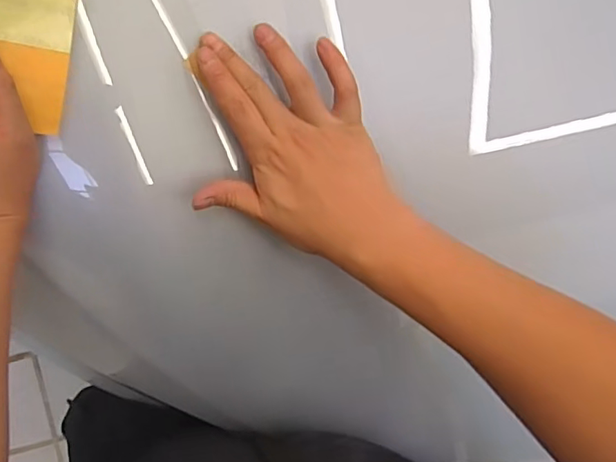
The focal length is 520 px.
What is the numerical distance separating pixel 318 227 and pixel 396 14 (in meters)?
1.69

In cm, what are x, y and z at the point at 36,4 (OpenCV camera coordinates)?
(-16.7, -14.2, 28.6)

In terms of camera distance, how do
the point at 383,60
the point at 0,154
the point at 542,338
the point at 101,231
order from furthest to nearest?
the point at 383,60 > the point at 101,231 > the point at 542,338 > the point at 0,154

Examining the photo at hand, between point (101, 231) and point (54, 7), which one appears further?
point (101, 231)

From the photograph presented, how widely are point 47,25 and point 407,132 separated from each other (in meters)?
1.80

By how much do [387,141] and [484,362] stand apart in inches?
69.84

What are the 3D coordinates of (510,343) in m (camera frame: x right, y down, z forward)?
(0.107, 0.060, 0.329)

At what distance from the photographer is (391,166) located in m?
2.08

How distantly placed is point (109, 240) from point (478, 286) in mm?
270

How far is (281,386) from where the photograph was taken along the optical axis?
0.50 m

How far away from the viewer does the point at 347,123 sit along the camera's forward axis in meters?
0.37

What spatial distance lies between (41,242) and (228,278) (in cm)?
16.0

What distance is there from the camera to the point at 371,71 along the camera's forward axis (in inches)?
76.11

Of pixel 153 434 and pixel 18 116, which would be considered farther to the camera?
pixel 153 434

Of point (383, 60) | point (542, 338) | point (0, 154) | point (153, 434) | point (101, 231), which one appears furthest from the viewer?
point (383, 60)

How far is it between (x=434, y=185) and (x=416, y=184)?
0.199 ft

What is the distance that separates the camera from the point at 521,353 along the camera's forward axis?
0.33 m

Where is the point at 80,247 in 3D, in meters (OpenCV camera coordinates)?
(-0.185, 0.014, 0.398)

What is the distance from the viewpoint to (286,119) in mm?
364

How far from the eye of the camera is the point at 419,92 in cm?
192.5

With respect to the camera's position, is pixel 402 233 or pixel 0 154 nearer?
pixel 0 154

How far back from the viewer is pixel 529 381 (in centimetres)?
33.0

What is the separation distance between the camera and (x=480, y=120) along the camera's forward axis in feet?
5.35
